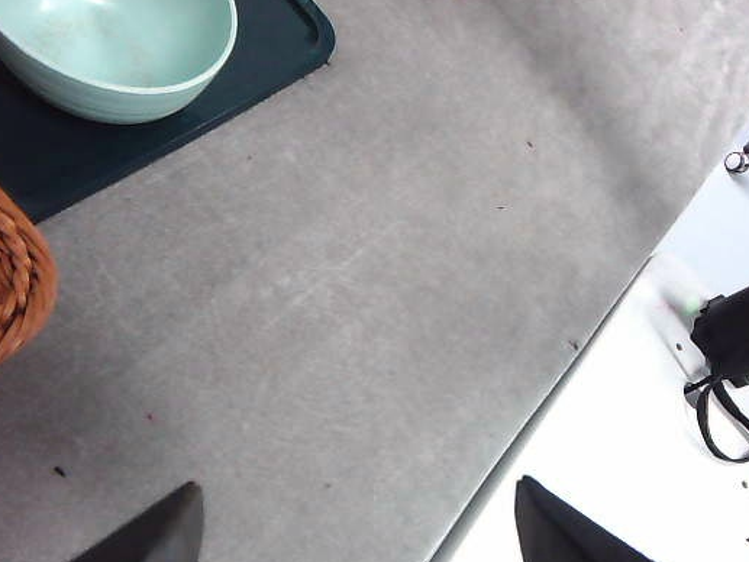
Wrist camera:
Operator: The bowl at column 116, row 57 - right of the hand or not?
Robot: No.
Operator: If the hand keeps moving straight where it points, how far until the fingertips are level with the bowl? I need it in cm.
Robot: In the gripper's forward direction, the gap from the tips to the bowl measures 28.6cm.
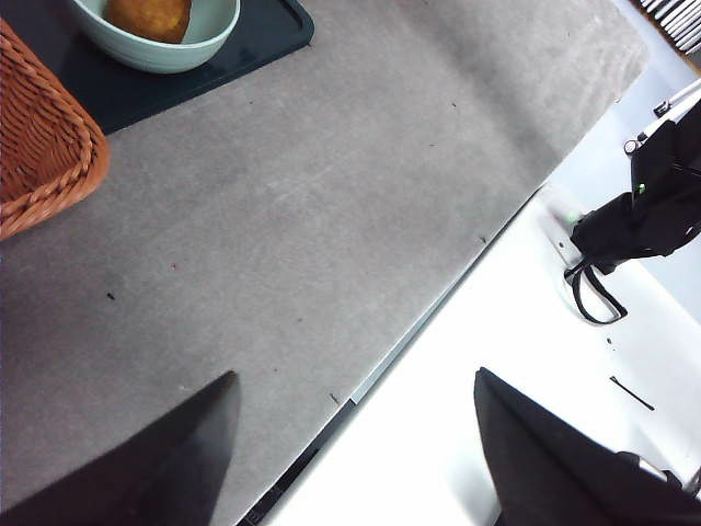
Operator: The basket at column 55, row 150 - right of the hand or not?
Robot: No.
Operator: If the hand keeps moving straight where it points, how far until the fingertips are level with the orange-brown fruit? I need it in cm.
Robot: In the gripper's forward direction, the gap from the tips to the orange-brown fruit measures 28.8cm.
